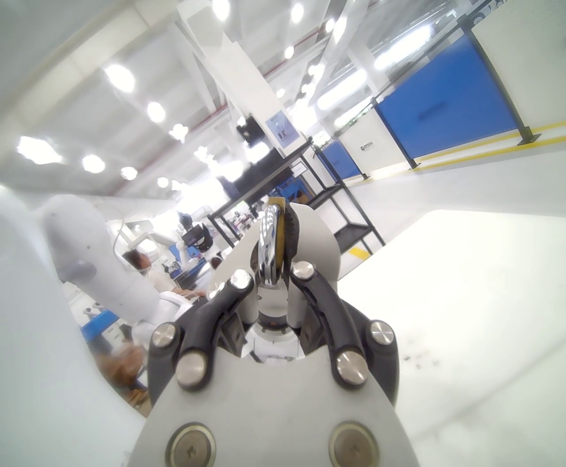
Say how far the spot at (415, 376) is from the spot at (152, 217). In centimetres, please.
Close to 562.4cm.

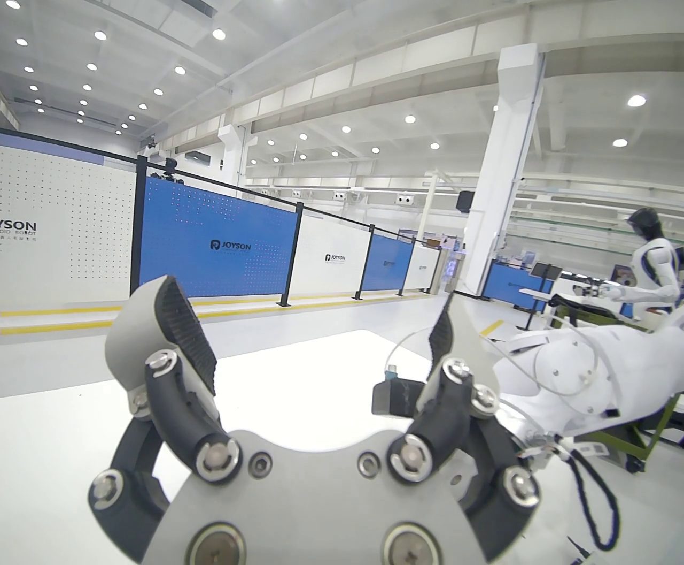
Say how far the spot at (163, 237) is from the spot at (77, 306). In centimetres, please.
Close to 74.1cm.

